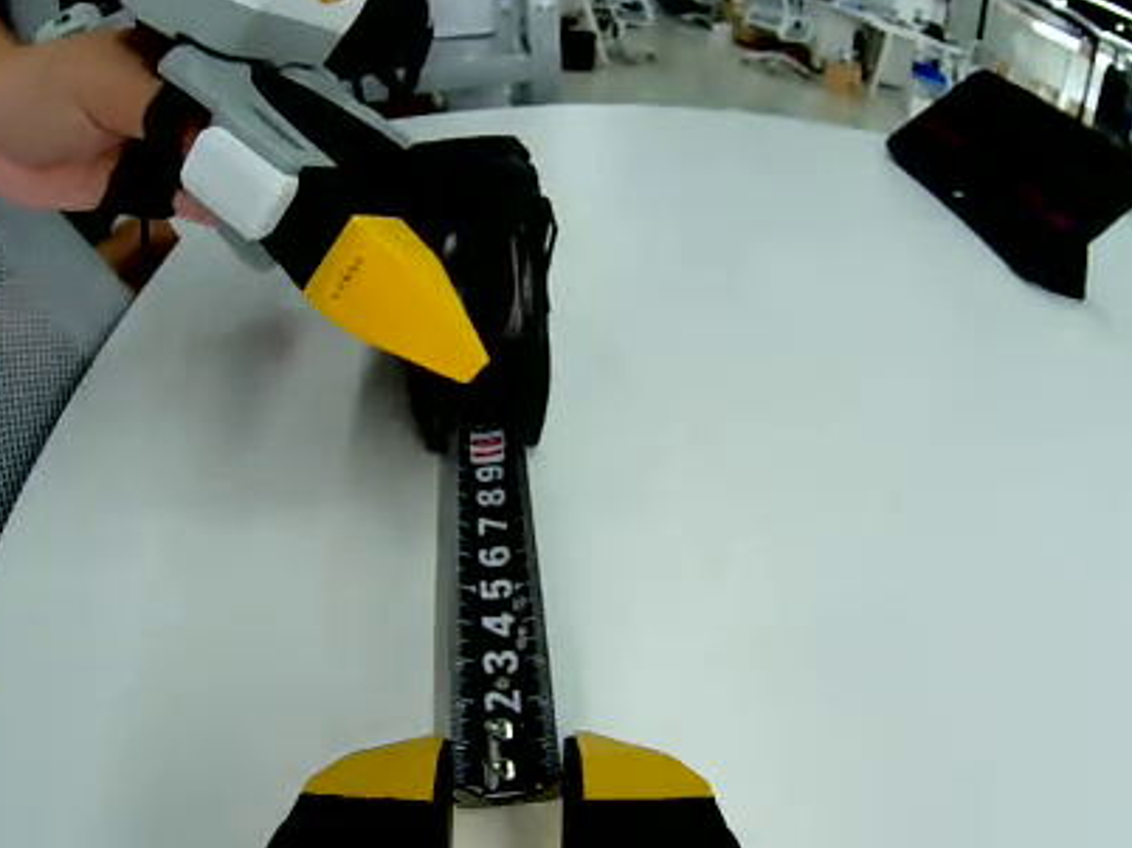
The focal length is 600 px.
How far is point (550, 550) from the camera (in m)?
0.169
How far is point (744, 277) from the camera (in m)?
0.261
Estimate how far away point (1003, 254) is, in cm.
28.4
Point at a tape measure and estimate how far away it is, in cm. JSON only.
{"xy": [505, 722], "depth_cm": 11.2}
